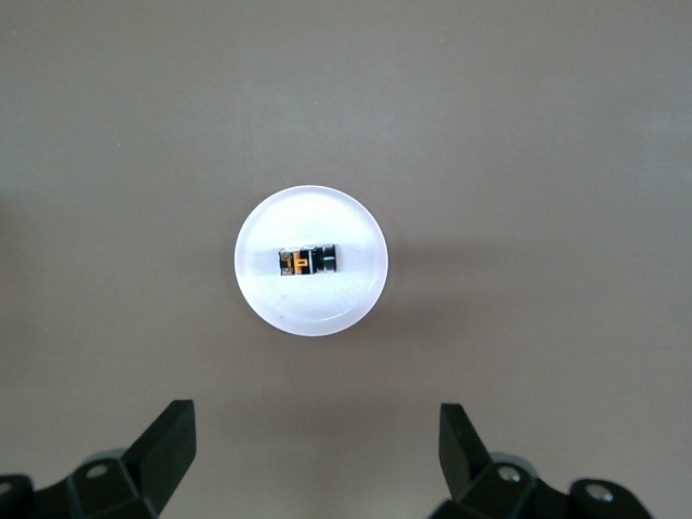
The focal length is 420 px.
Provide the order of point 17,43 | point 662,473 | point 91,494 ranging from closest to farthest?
point 91,494 → point 17,43 → point 662,473

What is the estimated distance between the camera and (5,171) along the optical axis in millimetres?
500

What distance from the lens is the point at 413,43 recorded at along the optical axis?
1.572 ft

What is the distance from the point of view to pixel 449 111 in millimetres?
493

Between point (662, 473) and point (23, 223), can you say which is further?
point (662, 473)

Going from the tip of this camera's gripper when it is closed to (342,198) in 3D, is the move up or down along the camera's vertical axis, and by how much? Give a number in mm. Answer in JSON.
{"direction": "up", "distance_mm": 135}

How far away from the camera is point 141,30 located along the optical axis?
1.558 ft

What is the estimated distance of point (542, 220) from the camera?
1.691ft

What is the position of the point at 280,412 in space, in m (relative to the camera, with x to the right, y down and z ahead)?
(-0.091, 0.202, 0.556)

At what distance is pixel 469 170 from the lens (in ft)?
1.656

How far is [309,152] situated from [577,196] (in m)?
0.332

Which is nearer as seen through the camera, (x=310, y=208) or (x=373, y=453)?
(x=310, y=208)

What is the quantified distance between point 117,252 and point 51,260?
0.085 m

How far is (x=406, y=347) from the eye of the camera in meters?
0.542

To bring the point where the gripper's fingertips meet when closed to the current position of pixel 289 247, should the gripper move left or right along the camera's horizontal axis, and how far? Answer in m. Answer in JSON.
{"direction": "left", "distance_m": 0.063}

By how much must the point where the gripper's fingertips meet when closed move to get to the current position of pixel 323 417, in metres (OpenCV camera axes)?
(-0.022, 0.149, 0.393)

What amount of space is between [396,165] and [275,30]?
20.8 cm

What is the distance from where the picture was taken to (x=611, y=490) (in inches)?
3.75

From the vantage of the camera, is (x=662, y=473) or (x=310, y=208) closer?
(x=310, y=208)

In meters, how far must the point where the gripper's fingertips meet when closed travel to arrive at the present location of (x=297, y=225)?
0.367

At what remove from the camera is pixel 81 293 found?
0.528 m

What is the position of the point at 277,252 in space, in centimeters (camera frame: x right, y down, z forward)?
(-8.8, -1.1, 51.9)

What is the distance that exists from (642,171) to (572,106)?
0.393 feet

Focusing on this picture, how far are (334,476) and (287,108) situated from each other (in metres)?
0.484

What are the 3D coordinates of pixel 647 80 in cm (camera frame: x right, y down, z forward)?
(35.1, -21.3, 48.8)

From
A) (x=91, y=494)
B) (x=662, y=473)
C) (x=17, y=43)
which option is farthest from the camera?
(x=662, y=473)

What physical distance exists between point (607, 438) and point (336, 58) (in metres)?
0.599
